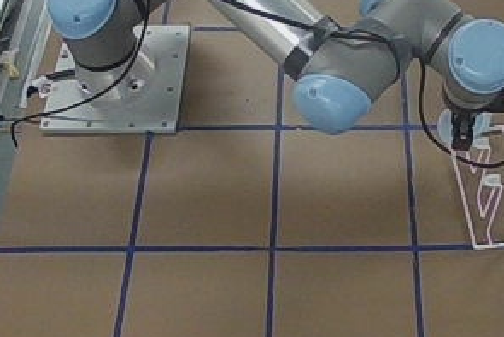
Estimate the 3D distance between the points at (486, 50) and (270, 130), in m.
0.576
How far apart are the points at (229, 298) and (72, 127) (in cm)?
45.4
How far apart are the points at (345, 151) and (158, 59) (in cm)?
41.0
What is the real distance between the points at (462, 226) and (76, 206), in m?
0.670
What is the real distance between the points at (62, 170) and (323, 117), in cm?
67.1
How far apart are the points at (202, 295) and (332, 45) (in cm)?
53.8
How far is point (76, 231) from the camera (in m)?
1.079
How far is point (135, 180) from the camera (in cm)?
112.5
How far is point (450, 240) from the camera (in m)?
1.064
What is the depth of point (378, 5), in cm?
72.5
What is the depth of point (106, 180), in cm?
112.5
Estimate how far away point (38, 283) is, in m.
1.032
